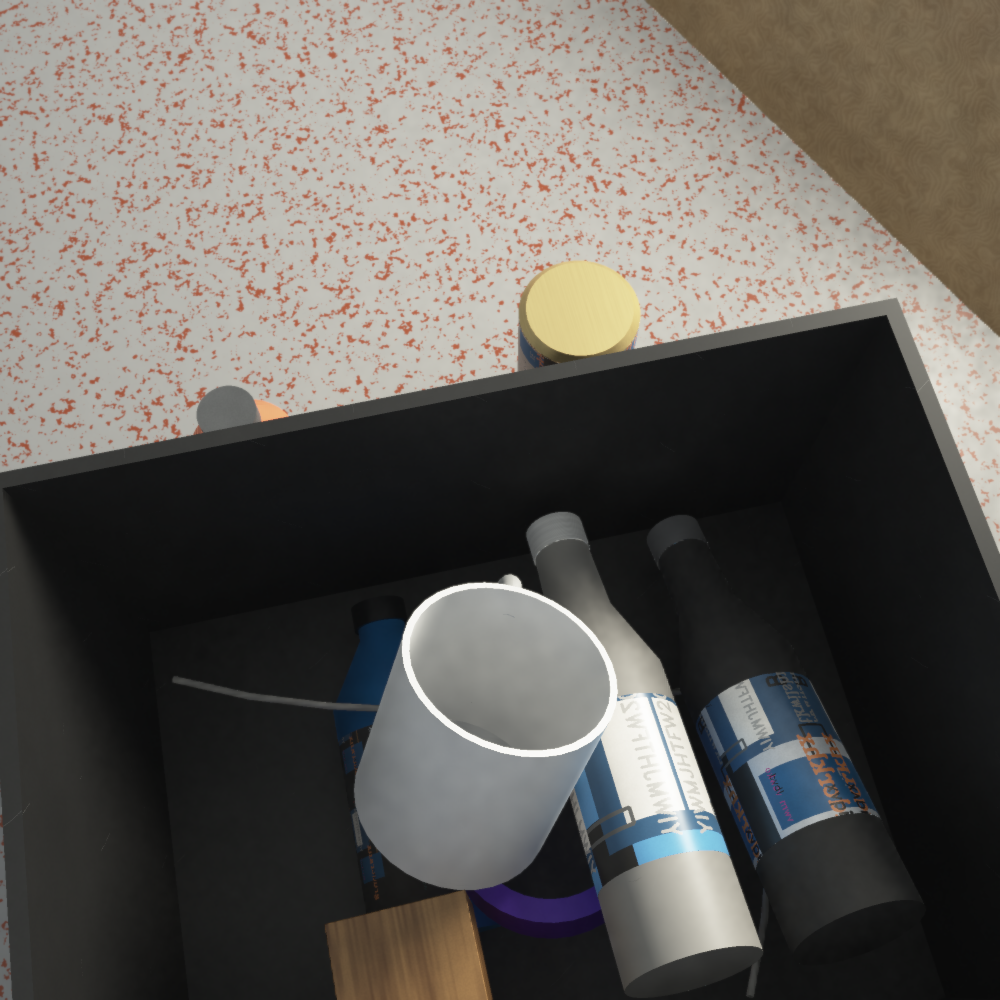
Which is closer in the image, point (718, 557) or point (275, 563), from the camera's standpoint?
point (275, 563)

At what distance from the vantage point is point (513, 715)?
1.840ft

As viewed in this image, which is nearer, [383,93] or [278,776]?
[278,776]

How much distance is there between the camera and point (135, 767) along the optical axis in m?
0.603

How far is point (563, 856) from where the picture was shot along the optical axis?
25.23 inches

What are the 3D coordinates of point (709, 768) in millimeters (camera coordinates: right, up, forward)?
(117, -150, 658)

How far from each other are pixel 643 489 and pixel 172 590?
262 millimetres

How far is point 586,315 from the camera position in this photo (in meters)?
0.632

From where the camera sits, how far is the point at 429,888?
57.1 cm

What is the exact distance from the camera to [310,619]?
0.692 meters

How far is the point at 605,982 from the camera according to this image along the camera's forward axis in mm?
617

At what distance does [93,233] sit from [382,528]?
0.341 metres

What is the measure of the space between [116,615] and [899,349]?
41.4 centimetres

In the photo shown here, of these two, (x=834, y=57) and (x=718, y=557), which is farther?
(x=834, y=57)

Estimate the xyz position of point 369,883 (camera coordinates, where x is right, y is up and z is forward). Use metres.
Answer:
(-0.065, -0.191, 0.586)

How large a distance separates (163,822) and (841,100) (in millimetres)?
751

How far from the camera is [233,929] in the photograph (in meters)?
0.628
